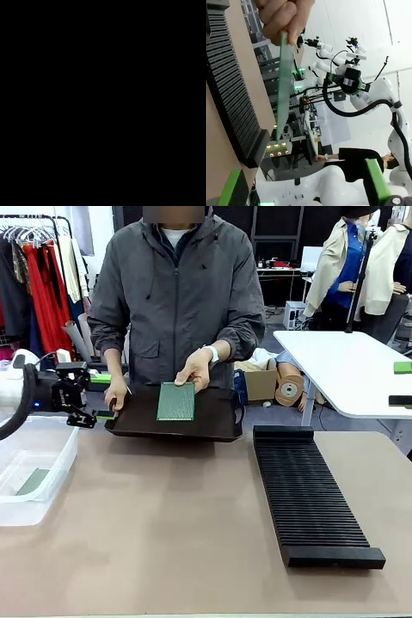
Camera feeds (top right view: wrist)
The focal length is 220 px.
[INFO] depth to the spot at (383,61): 421 cm
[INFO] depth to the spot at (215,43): 52 cm
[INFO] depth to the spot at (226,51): 58 cm
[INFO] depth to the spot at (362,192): 82 cm
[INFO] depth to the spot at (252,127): 67 cm
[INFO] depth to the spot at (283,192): 85 cm
